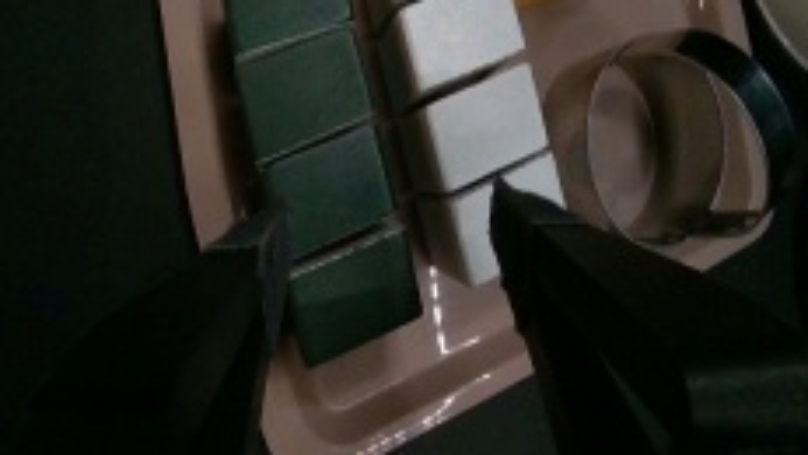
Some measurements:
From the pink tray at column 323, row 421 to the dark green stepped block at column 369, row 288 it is 51mm.
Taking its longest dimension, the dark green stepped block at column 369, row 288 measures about 34mm.
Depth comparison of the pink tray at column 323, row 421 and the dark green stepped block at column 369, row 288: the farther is the pink tray.
